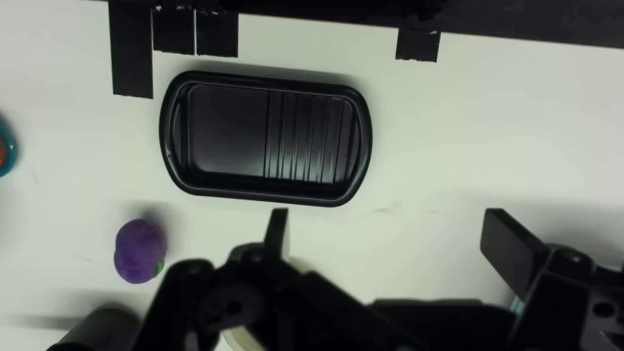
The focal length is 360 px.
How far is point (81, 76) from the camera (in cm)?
44.0
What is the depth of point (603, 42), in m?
0.420
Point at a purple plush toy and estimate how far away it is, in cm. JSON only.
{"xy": [140, 251], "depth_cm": 44.8}
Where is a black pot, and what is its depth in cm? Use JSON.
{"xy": [105, 329], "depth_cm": 49.8}
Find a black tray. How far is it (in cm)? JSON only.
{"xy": [227, 131], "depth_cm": 45.6}
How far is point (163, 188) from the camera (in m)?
0.486
